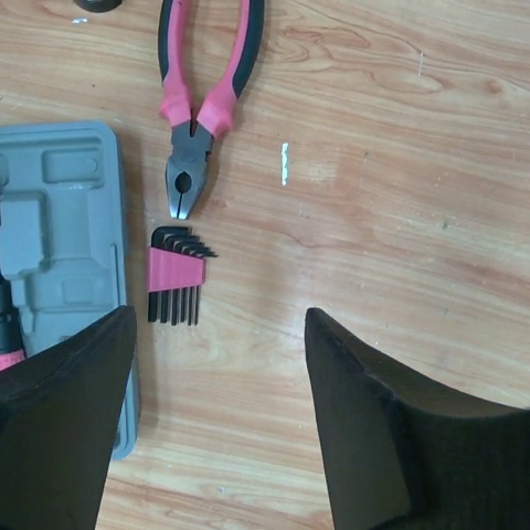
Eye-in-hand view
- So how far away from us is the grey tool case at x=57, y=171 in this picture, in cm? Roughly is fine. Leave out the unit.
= 26
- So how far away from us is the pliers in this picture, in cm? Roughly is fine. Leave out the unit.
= 26
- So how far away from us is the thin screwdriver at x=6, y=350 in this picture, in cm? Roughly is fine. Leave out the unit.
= 26
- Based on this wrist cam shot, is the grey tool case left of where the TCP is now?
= yes
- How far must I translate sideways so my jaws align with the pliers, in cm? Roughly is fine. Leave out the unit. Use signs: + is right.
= -2
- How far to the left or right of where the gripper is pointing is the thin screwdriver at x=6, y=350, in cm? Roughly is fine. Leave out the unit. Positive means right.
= -13
